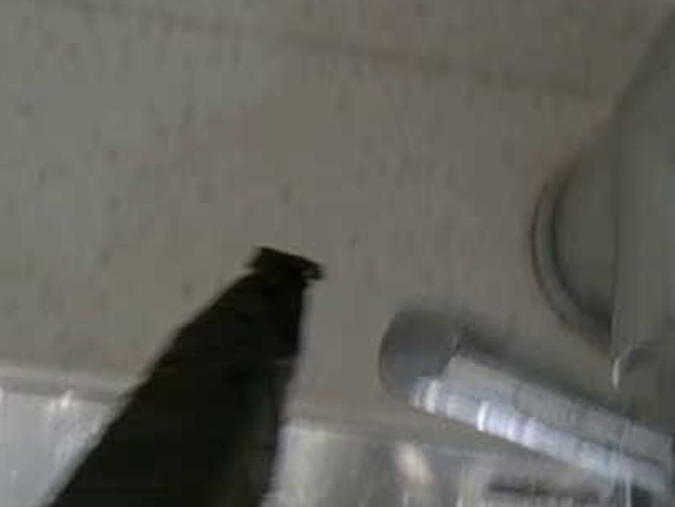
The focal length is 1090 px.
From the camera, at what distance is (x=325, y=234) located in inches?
9.36

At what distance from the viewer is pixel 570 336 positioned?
230 mm

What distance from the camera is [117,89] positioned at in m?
0.246

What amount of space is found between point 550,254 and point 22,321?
0.109 metres

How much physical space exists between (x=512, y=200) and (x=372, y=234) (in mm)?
32

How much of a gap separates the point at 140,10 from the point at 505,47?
0.079 meters

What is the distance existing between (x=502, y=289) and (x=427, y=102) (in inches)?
1.78

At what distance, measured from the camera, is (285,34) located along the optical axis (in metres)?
0.247

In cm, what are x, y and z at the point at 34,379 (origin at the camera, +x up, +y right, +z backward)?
(-2.6, -5.9, -22.6)

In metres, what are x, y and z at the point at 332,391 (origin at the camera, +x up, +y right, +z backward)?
(-0.029, 0.000, -0.228)

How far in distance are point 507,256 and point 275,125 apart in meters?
0.057

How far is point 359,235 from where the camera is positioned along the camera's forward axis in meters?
0.238

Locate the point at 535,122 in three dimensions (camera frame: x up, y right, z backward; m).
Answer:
(0.029, 0.045, -0.245)

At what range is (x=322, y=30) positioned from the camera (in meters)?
0.247

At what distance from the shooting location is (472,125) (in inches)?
9.66

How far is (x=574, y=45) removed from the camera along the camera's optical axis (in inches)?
9.68

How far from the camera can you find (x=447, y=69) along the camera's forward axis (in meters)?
0.248

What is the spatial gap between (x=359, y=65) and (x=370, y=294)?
52 mm
